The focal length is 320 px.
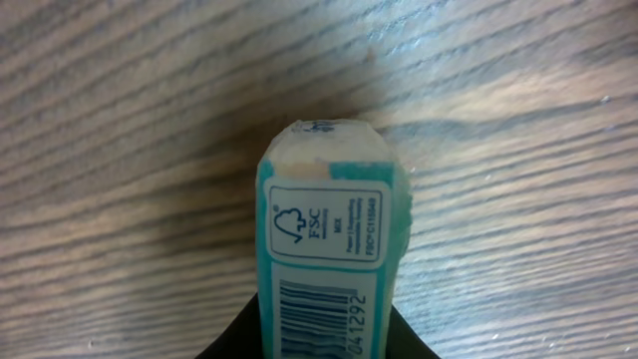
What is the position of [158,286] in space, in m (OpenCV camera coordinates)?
(-0.058, 0.038, 0.115)

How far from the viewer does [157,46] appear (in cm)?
9.4

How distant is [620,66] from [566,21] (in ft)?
0.069

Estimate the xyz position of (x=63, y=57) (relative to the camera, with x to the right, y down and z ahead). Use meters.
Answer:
(-0.077, -0.037, 0.096)

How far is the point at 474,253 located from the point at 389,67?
0.220 feet

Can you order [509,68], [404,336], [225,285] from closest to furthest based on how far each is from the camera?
[404,336]
[509,68]
[225,285]

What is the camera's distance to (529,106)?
0.095m

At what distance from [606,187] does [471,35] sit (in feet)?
0.214

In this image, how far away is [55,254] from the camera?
0.371ft

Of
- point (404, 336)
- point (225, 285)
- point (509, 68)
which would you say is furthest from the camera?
point (225, 285)

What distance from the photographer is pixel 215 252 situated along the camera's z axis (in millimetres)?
111

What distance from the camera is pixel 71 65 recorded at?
9.7 centimetres

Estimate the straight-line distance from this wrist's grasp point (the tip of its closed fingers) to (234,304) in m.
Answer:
0.038

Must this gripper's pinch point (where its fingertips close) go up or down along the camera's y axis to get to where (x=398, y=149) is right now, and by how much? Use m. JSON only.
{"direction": "up", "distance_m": 0.043}

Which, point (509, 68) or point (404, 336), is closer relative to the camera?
point (404, 336)

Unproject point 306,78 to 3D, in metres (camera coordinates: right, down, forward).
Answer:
(-0.004, -0.030, 0.095)

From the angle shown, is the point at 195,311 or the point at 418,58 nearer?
the point at 418,58

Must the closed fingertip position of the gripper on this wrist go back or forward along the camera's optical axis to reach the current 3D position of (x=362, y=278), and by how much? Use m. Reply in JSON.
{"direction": "back", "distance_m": 0.043}

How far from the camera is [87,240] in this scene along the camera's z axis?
111 mm

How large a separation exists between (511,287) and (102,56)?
0.152 metres

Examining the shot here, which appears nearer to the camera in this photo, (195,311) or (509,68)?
(509,68)

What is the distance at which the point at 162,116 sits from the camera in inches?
3.91

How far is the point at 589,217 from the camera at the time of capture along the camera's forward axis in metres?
0.104

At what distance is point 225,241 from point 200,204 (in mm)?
15

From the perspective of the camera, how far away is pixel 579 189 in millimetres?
101

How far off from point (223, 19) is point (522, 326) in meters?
0.142

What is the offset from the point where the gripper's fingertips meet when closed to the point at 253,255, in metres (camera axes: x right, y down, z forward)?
(-0.022, -0.008, 0.016)
